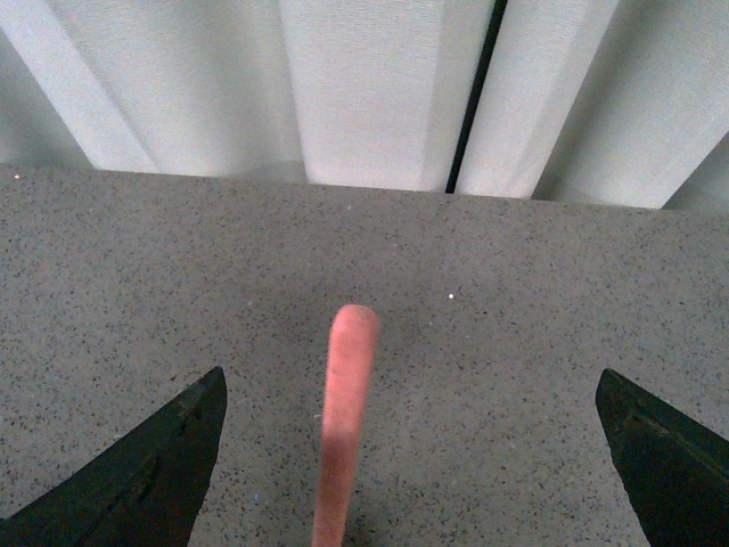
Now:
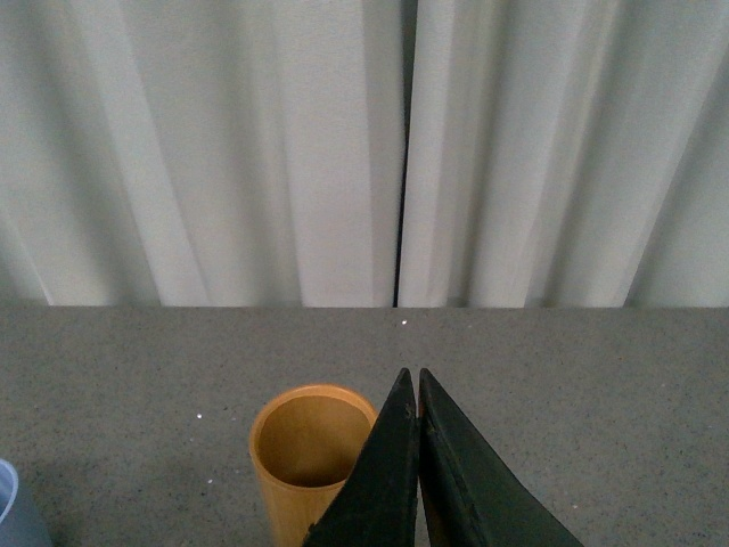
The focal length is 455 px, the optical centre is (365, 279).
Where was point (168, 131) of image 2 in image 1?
out of view
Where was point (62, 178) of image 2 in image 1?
out of view
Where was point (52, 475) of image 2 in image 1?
out of view
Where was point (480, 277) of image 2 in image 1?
[603, 153]
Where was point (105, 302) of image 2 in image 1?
[2, 163]
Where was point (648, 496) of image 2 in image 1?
out of view
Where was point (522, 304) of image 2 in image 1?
[662, 203]
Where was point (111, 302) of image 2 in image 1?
[12, 163]
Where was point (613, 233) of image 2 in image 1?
out of view
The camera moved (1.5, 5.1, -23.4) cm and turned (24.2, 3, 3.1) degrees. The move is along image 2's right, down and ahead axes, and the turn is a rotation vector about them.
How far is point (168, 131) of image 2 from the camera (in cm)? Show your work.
In image 1: out of view, so can't triangulate
Estimated depth ~ 46.2 cm
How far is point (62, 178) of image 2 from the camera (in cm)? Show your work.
In image 1: out of view, so can't triangulate
Estimated depth ~ 51.7 cm
